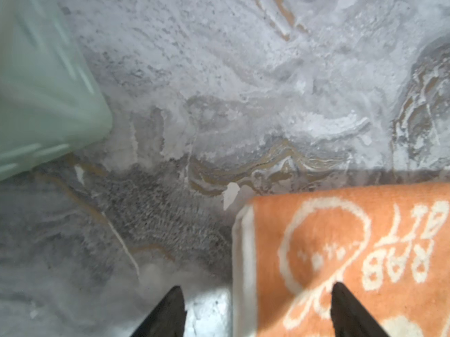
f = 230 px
Prompt: How far is the cloth seen at [441, 297] from where the fingertips are (cm)?
Response: Around 13.3cm.

